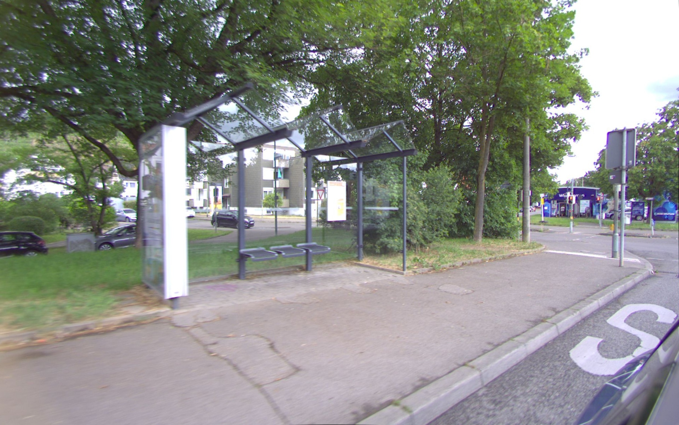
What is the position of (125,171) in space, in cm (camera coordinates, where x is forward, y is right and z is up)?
(1090, -650, 110)

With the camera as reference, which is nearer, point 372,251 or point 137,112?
point 137,112

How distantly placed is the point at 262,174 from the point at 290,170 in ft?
13.4

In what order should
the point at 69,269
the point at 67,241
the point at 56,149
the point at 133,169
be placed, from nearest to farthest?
the point at 69,269 → the point at 133,169 → the point at 67,241 → the point at 56,149

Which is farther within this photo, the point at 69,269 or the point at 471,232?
the point at 471,232

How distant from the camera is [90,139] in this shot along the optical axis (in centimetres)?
1002

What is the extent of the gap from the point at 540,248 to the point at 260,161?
42407 mm

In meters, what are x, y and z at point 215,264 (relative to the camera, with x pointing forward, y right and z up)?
(6.67, -2.26, -1.01)

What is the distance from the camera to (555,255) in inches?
411

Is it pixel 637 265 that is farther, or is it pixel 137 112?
pixel 637 265

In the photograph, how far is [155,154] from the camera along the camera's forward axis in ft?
35.7

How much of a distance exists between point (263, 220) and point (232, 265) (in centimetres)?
3326

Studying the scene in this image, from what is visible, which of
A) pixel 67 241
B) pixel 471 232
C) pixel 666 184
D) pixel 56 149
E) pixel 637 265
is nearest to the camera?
pixel 637 265

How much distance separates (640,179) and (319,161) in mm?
29800

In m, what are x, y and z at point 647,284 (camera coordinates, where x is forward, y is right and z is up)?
(7.33, 6.53, -1.54)

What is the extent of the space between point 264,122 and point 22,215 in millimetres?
29810

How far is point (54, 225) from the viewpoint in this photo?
28.3 metres

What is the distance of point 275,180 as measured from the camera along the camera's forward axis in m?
50.5

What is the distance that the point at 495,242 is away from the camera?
13.1 meters

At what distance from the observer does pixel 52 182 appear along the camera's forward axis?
19.4 m

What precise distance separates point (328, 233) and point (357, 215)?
1156 cm

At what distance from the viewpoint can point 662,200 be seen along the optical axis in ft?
108

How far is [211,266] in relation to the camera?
693cm
